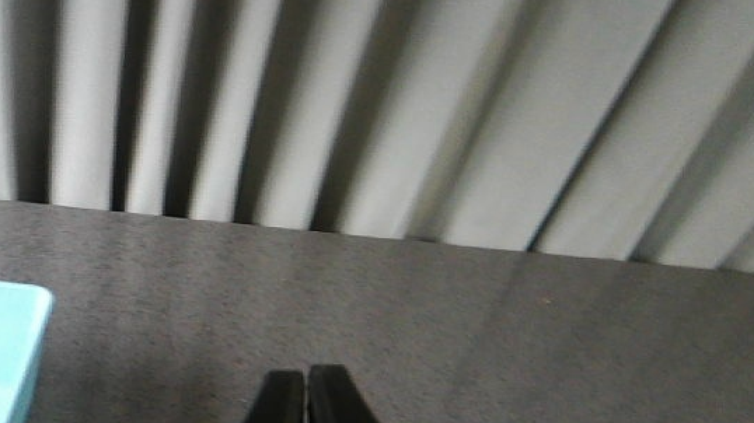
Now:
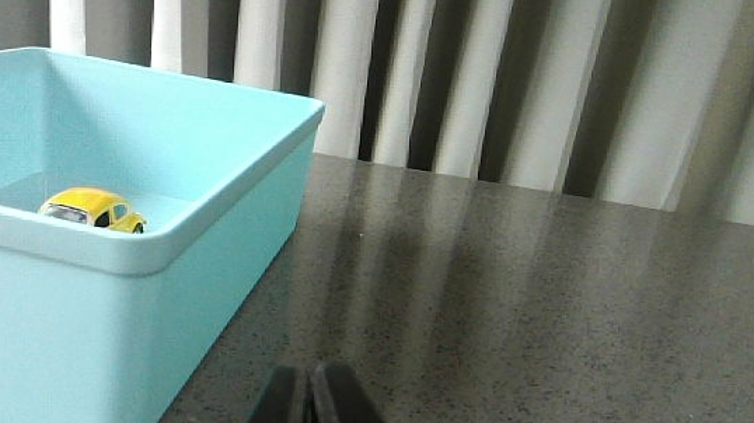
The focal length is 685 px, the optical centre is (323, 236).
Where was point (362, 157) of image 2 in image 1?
[115, 204]
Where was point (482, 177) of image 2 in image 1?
[237, 217]
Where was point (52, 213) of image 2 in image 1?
out of view
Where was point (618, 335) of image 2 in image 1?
out of view
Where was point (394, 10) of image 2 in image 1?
[133, 73]
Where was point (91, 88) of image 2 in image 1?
out of view
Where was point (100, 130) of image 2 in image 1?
out of view
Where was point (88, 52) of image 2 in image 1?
out of view
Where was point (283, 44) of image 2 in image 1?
[7, 104]
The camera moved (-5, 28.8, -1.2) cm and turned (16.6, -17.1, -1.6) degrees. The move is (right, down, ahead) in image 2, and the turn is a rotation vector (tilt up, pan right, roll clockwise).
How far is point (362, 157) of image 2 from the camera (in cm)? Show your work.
Same point in image 1: (115, 204)
Lens distortion: small
Corrected for the turn = (115, 204) rotated by (-16.6, 17.1, 1.6) degrees = (322, 401)
Parallax in y = 401 - 157 = 244 px
Pixels from centre = 401 - 236 = 165 px
Depth = (focal length * move down - pixels from centre * move ahead) / parallax = (685 * 28.8 - 165 * (-1.2)) / 244 = (19728 - (-198)) / 244 = 19926 / 244 = 81.7 cm
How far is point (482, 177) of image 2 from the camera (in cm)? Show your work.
Same point in image 1: (237, 217)
Lens distortion: small
Corrected for the turn = (237, 217) rotated by (-16.6, 17.1, 1.6) degrees = (443, 422)
Parallax in y = 422 - 177 = 245 px
Pixels from centre = 422 - 236 = 186 px
Depth = (focal length * move down - pixels from centre * move ahead) / parallax = (685 * 28.8 - 186 * (-1.2)) / 245 = (19728 - (-223.2)) / 245 = 19951.2 / 245 = 81.4 cm
